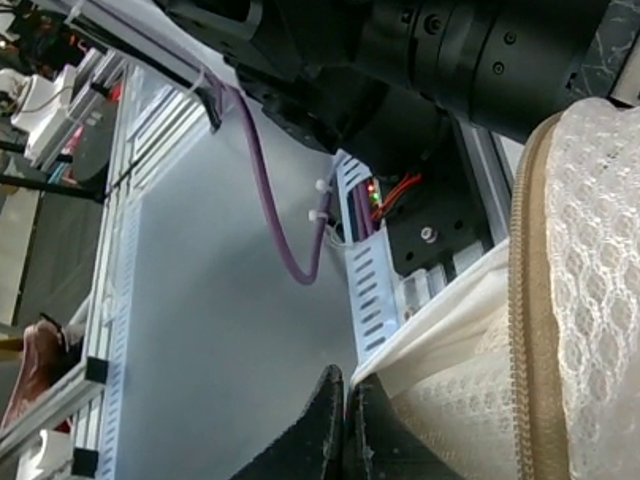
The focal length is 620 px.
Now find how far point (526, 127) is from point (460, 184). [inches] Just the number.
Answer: 7.3
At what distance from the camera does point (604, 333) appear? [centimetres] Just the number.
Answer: 10.9
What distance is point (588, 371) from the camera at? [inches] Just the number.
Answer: 4.3
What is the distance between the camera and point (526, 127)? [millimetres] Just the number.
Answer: 210
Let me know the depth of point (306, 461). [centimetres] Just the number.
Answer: 8.8
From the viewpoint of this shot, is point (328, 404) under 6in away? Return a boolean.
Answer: True
